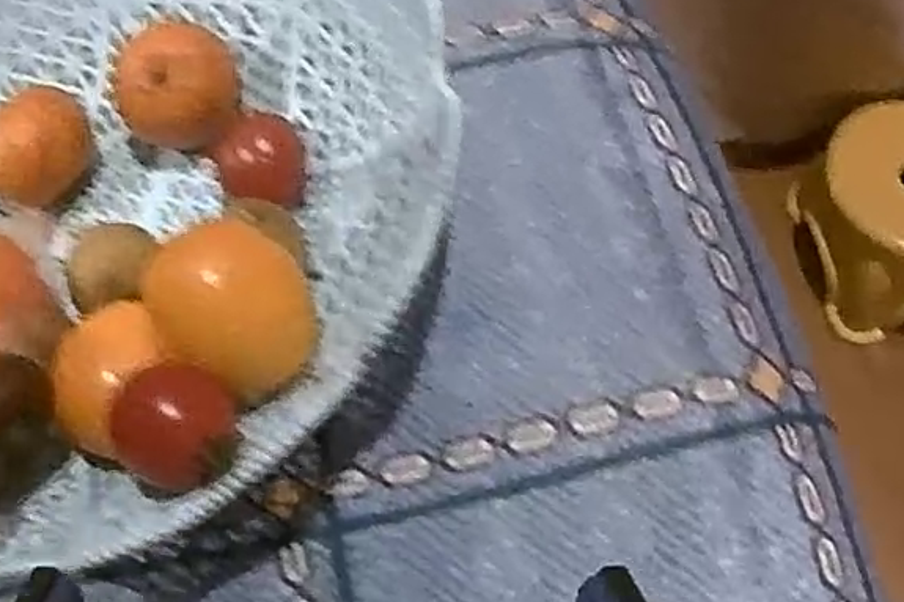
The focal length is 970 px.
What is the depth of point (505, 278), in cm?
25.3
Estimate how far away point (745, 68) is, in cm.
85.3
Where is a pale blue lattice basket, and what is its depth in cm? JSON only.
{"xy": [335, 33], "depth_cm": 27.3}
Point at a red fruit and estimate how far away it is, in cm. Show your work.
Location: (170, 423)
Endpoints: (109, 423), (236, 430)
Size in pixels = sqrt((236 - 109)**2 + (430 - 423)**2) = 127 px
Real size ~ 3.0 cm
Distance from the camera = focal length * real size / size in pixels = 970 * 3.0 / 127 = 22.9 cm
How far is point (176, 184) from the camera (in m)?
0.296
